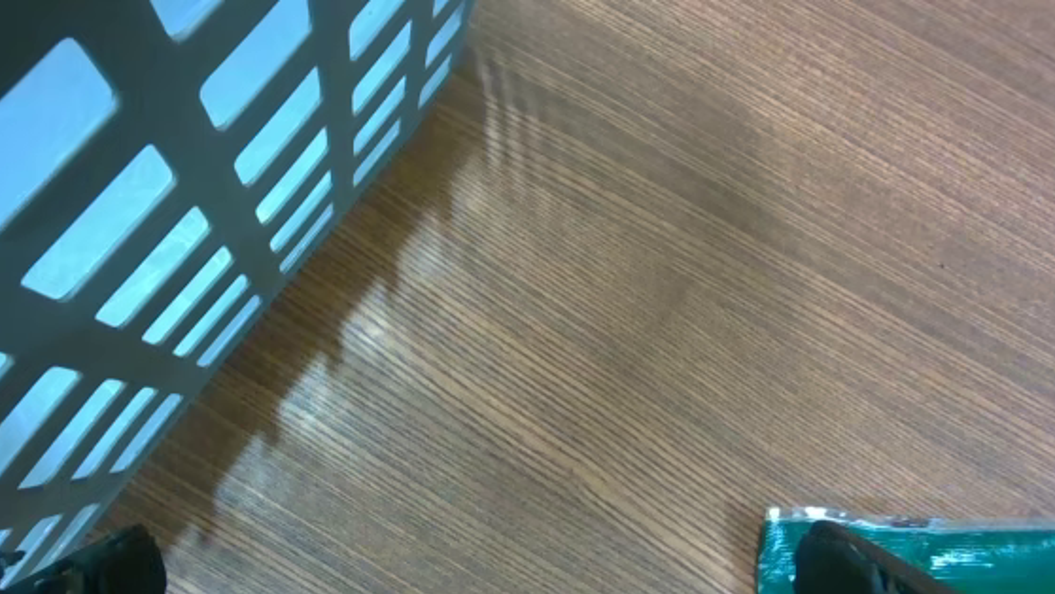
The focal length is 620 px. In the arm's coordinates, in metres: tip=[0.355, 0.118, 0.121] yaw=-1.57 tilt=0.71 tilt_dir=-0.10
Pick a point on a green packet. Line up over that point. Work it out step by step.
Green packet: at (1008, 560)
Spot straight below the gripper: (449, 525)
Error right in the image ≈ 0.218 m
Error up in the image ≈ -0.013 m
Image right, in the arm's axes = (cos(yaw), sin(yaw)) = (cos(-1.57), sin(-1.57)) = (0.001, -1.000)
Image up, in the arm's axes = (-sin(yaw), cos(yaw)) = (1.000, 0.001)
Move = error right × image right + error up × image up = 0.218 × (0.001, -1.000) + (-0.013) × (1.000, 0.001) = (-0.013, -0.218) m
New position = tip + move = (0.355, 0.118) + (-0.013, -0.218) = (0.342, -0.100) m
Distance to move = √((-0.013)² + (-0.218)²) = 0.218 m
Lined up to begin with (within 0.02 m)? 0.218 ≥ 0.02, so no
